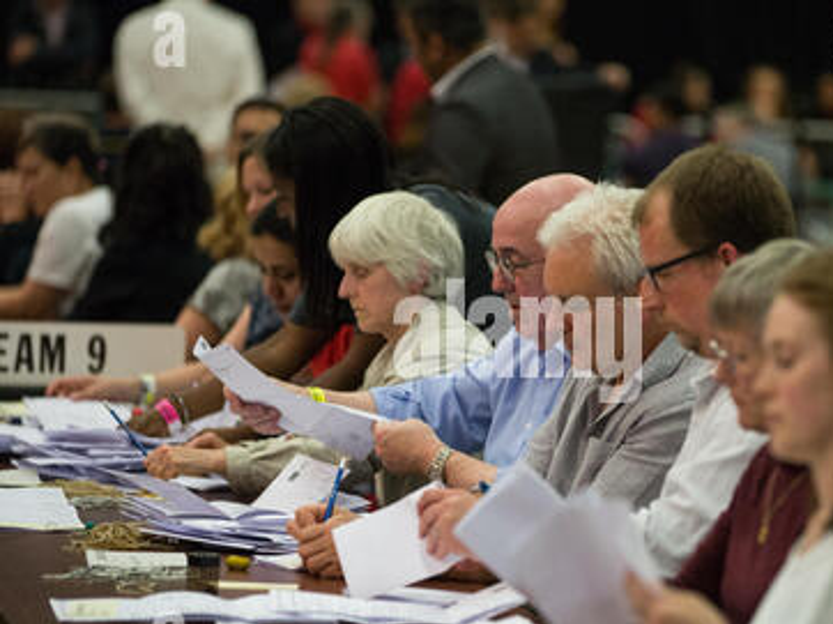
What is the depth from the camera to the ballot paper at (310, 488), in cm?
624.6
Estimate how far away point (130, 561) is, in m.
5.230
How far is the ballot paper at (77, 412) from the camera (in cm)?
783.1
